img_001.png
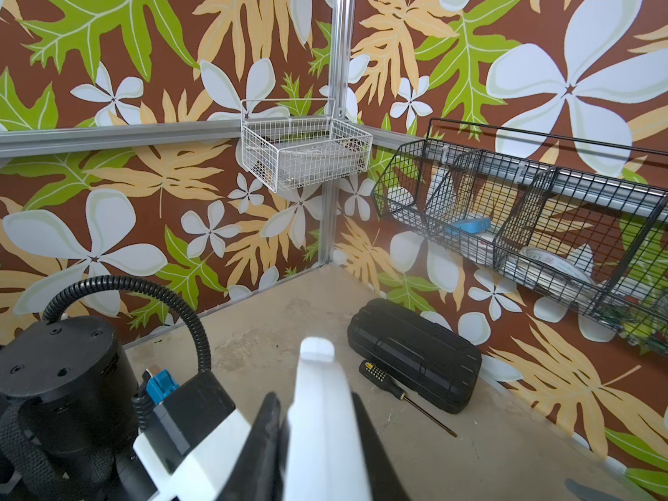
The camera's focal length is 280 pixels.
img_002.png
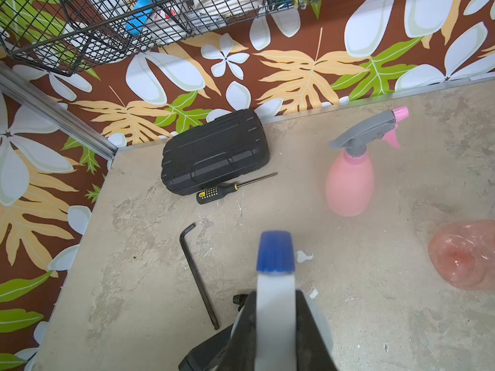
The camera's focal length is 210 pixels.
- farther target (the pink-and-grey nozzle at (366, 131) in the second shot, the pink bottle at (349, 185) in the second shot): The pink bottle
